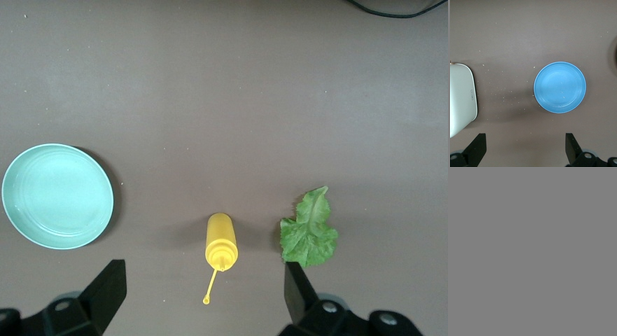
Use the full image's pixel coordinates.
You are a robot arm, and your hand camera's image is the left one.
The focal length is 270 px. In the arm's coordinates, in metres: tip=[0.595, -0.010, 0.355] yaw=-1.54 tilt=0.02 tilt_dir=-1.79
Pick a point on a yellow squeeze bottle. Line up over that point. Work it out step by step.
Yellow squeeze bottle: pixel (221, 242)
Going straight down, the gripper lands at: (213, 177)
Offset right in the image ≈ 0.011 m
Offset up in the image ≈ -0.074 m
Image right, in the arm's axes = (cos(yaw), sin(yaw)) = (cos(-1.54), sin(-1.54)) = (0.031, -1.000)
Image up, in the arm's axes = (-sin(yaw), cos(yaw)) = (1.000, 0.031)
Move = offset right × image right + offset up × image up = 0.011 × (0.031, -1.000) + (-0.074) × (1.000, 0.031) = (-0.074, -0.013) m
Target = tip + move = (0.595, -0.010) + (-0.074, -0.013) = (0.521, -0.023) m
Distance to move = √((-0.074)² + (-0.013)²) = 0.075 m
Lined up before moving (within 0.02 m)? 0.075 ≥ 0.02, so no
